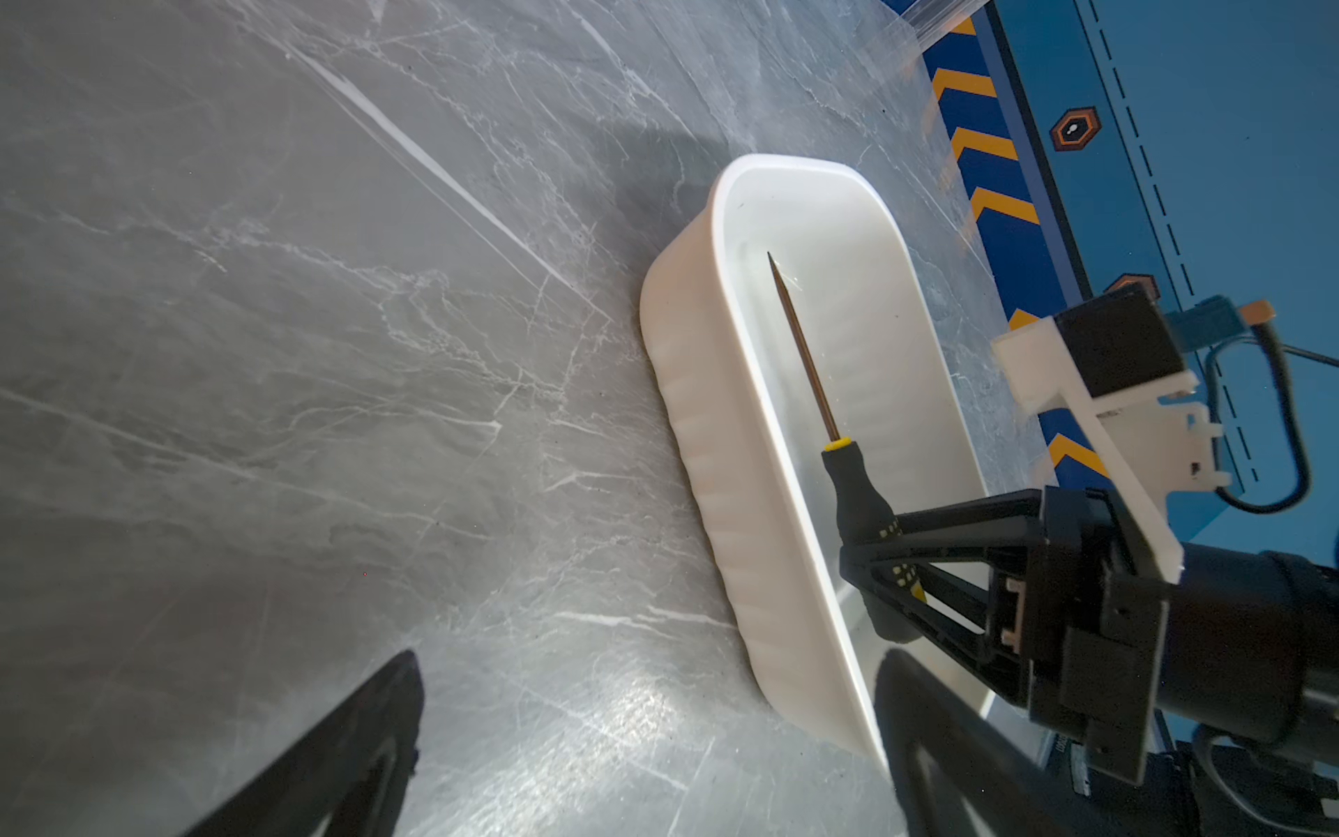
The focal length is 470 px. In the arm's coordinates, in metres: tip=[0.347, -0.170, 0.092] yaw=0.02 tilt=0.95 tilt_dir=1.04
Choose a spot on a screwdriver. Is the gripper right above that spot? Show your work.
Screwdriver: pixel (867, 521)
Going straight down, the gripper lands at: (514, 639)
Gap right in the image ~ 0.162 m
Gap up in the image ~ 0.040 m
Image right, in the arm's axes = (cos(yaw), sin(yaw)) = (cos(0.02), sin(0.02)) = (1.000, 0.020)
Image up, in the arm's axes = (-sin(yaw), cos(yaw)) = (-0.020, 1.000)
Move = gap right * image right + gap up * image up = 0.162 * (1.000, 0.020) + 0.040 * (-0.020, 1.000) = (0.161, 0.043) m
Goal = tip + move = (0.347, -0.170) + (0.161, 0.043) = (0.508, -0.127) m
Length of the move = sqrt(0.161**2 + 0.043**2) = 0.167 m
Lined up (within 0.02 m)? 0.167 >= 0.02, so no
